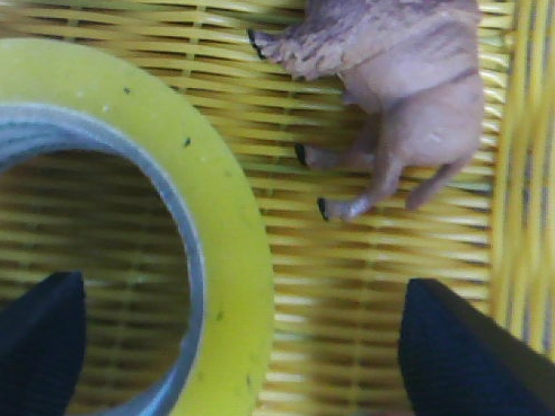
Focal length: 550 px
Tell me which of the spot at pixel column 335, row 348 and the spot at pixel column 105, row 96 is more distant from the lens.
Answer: The spot at pixel column 335, row 348.
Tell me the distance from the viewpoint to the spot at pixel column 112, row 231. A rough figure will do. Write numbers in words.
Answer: Seventeen centimetres.
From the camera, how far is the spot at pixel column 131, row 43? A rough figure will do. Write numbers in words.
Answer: Seventeen centimetres.
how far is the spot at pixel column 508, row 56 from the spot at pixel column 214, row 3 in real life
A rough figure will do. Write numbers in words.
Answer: Nine centimetres.
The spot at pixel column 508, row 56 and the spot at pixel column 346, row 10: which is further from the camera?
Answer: The spot at pixel column 508, row 56.
